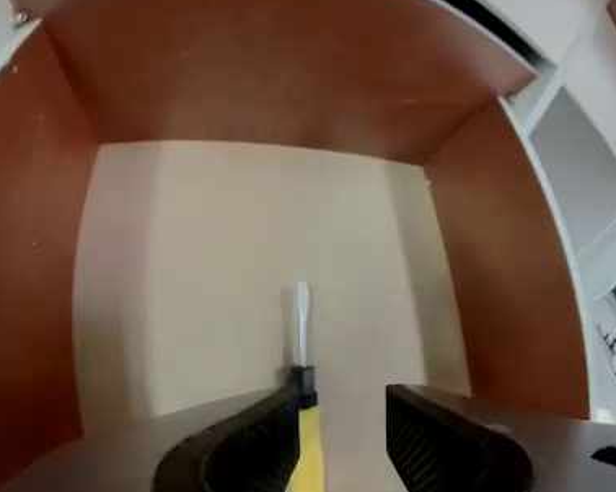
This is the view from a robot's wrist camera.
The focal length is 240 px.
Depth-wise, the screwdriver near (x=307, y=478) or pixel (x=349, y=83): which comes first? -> The screwdriver near (x=307, y=478) is in front.
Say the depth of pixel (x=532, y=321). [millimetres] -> 115 millimetres.
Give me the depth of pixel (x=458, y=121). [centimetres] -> It's 16.2 centimetres away.
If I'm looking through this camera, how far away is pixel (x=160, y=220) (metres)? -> Looks like 0.147 metres.
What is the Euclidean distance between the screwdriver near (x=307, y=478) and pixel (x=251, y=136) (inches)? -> approx 8.8 inches
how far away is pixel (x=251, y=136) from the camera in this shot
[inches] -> Looks like 6.8 inches.
